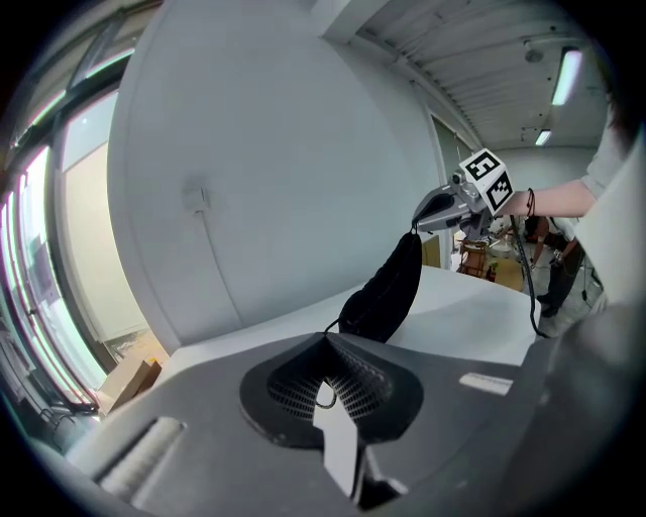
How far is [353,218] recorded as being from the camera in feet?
2.505

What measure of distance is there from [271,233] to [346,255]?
1.273ft

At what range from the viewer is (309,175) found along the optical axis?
24.61 inches

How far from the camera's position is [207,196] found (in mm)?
463

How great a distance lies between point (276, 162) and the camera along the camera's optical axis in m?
0.552

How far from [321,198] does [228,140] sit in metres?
0.461

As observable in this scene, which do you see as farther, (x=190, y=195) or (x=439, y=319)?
(x=190, y=195)

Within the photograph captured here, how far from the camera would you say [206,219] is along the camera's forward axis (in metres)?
0.475

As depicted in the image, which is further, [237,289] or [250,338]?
[237,289]

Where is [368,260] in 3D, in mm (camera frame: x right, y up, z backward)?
(266, -14, -852)

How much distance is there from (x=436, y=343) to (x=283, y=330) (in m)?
0.452

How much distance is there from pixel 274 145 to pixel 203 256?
1.729 ft

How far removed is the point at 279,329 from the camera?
487 mm

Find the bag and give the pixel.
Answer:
(384, 292)

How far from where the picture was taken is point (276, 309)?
644mm

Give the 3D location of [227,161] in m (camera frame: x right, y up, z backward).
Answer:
(-0.363, 0.370, -0.468)

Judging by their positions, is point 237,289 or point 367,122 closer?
point 237,289

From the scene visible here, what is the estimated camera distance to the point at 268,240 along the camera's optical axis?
1.956 feet
